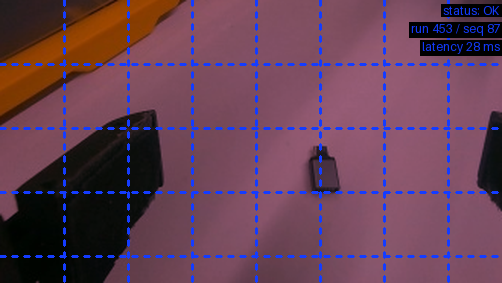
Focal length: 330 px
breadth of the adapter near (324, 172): 0.015 metres
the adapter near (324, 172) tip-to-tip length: 0.026 metres
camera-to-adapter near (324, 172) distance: 0.180 metres
